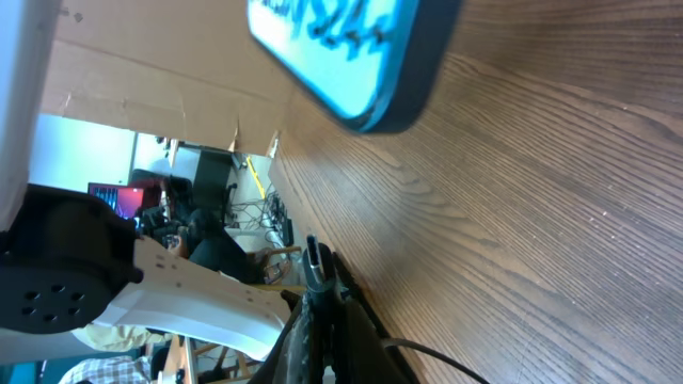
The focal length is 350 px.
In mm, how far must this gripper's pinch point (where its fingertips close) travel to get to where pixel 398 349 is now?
414

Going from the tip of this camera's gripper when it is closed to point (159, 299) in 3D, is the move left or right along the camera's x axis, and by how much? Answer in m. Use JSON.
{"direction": "left", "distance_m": 0.157}

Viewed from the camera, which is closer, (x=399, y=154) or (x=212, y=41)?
(x=399, y=154)

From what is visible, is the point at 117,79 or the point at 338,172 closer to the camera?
the point at 338,172

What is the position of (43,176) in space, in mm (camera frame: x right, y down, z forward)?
(-2572, -122, 2986)

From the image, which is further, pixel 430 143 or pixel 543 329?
pixel 430 143

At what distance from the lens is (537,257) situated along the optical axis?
1.068 feet

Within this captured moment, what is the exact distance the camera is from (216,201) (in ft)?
11.424

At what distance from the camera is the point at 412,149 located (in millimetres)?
485

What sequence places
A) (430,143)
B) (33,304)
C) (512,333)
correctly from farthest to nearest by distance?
(430,143), (512,333), (33,304)

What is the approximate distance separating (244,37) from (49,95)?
411 millimetres

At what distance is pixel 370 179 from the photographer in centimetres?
55.5

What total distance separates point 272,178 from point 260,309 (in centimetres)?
56.1

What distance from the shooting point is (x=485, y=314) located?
14.25 inches

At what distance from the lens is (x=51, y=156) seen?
9.711 ft

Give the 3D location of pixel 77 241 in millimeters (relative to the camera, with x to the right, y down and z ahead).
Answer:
(-190, 37, 250)

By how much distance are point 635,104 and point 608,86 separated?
27 millimetres

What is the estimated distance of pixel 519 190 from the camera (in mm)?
349

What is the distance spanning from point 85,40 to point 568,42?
2.680 feet

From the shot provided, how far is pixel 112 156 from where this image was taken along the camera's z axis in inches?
124.01

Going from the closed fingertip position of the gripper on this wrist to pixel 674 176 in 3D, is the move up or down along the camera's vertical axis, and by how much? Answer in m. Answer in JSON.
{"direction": "up", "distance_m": 0.045}

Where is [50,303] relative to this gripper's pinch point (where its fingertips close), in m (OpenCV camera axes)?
(-0.205, 0.046, 0.150)

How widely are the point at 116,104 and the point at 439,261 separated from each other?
0.734 meters

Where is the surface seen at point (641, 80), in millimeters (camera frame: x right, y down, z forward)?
(243, -88, 275)

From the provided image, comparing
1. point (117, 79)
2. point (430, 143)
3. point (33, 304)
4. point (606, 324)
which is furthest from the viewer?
point (117, 79)

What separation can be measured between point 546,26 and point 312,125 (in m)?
0.492

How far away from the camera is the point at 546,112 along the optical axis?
33.4 centimetres
